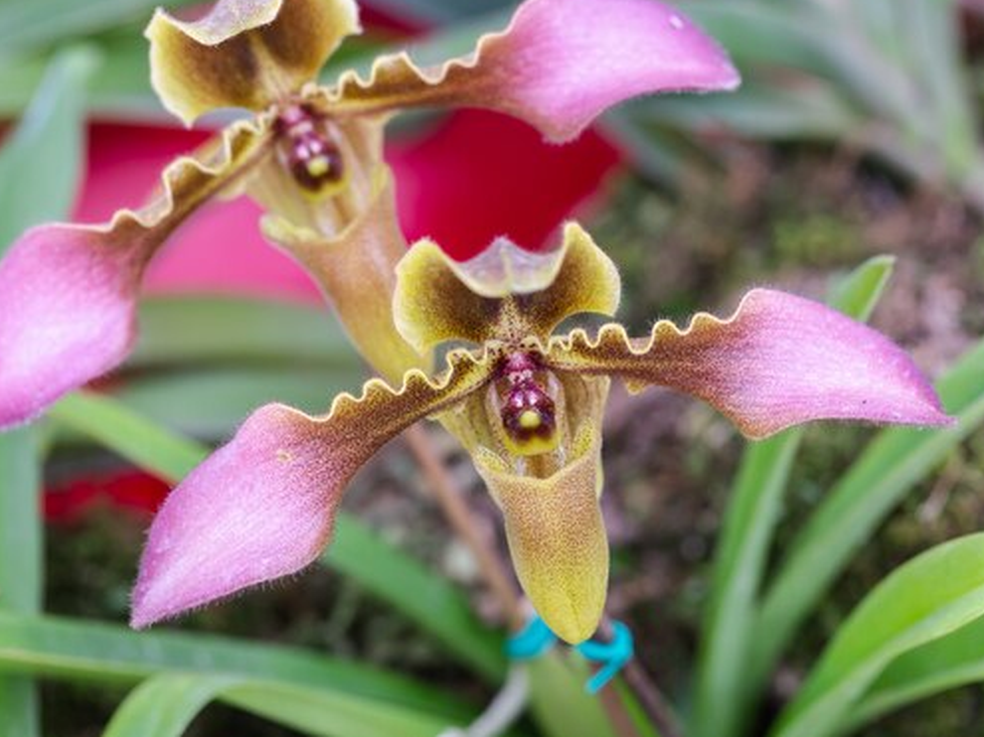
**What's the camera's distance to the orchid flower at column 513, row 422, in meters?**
0.265 meters

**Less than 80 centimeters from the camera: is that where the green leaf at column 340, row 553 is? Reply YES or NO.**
YES

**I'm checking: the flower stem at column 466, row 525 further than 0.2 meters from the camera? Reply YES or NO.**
YES

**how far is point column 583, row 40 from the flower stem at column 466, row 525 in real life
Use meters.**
0.081 meters

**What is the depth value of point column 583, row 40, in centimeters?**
28.3 centimeters

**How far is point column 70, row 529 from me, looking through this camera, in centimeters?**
39.2 centimeters

